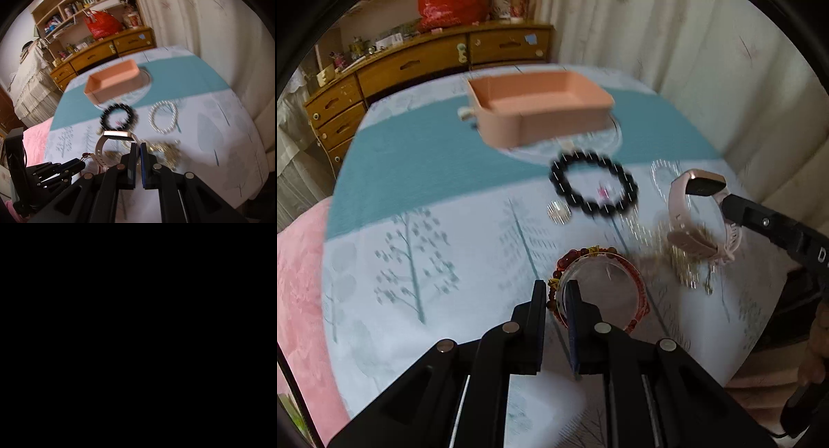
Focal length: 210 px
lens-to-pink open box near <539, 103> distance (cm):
28.1
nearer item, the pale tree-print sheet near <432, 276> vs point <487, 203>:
pale tree-print sheet near <432, 276>
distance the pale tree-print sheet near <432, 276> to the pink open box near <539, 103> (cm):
27.9
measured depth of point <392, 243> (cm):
15.9
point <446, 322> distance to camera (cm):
13.8
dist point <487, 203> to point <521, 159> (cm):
6.7
